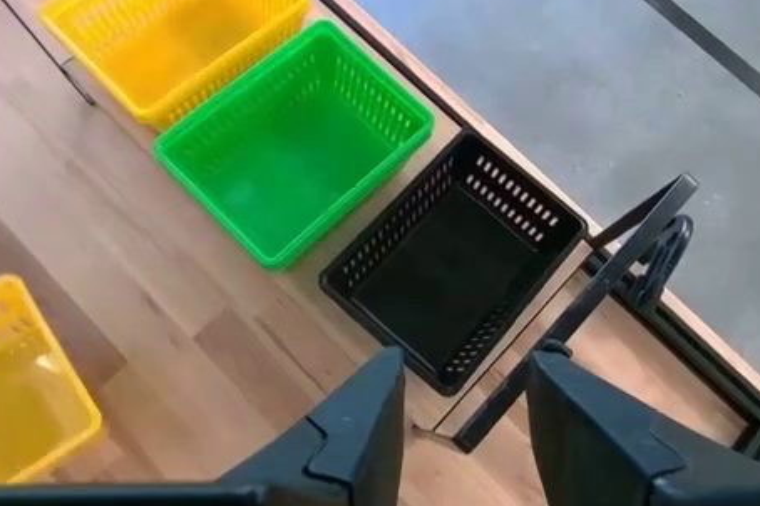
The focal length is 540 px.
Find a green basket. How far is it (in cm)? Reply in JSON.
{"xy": [310, 131], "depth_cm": 43.8}
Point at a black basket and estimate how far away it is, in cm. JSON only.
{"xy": [444, 268], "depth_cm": 41.8}
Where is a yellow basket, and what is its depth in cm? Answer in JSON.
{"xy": [168, 32], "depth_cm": 47.2}
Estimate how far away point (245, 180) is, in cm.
42.4
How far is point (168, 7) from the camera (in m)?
0.468
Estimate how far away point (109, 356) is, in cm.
41.5
